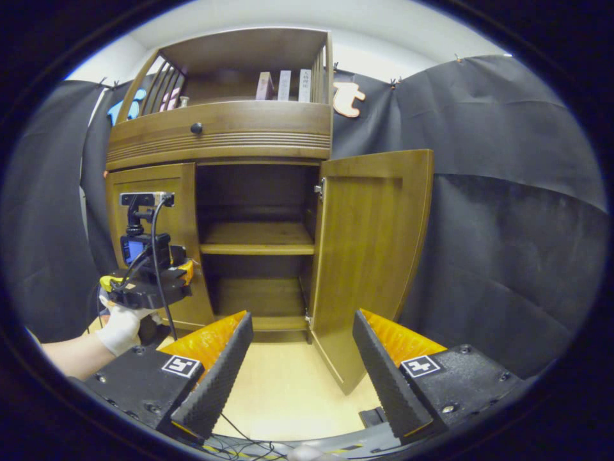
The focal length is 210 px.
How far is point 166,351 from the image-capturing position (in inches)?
2.80

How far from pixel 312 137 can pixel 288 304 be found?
59.6 centimetres

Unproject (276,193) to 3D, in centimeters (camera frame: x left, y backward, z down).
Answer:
(11.8, -77.7, -16.6)

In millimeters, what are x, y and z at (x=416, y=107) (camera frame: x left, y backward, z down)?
(-590, -789, -754)

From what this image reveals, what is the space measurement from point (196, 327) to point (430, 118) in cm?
135.2

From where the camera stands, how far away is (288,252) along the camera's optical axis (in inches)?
18.63

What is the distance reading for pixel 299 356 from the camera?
49.8cm

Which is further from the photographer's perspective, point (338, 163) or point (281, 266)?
point (281, 266)

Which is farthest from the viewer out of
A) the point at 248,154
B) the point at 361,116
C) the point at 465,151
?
the point at 361,116

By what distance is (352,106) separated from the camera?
0.903 m

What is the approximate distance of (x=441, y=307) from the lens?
2.449ft

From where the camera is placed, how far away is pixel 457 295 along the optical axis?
66.5cm

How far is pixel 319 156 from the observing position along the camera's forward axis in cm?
40.4

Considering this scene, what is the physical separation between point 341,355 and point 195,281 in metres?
0.392

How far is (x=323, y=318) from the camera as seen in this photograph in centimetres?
44.0

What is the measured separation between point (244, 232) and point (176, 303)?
32.0 cm

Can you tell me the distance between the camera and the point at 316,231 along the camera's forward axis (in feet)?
1.539

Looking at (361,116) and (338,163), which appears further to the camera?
(361,116)

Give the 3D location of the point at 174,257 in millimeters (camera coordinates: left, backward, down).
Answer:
(288, -375, 64)

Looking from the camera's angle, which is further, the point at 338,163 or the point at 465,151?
the point at 465,151

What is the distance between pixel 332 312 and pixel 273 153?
39.1 centimetres

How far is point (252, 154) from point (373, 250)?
0.308 meters

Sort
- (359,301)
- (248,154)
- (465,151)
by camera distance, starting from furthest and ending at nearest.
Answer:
(465,151), (248,154), (359,301)
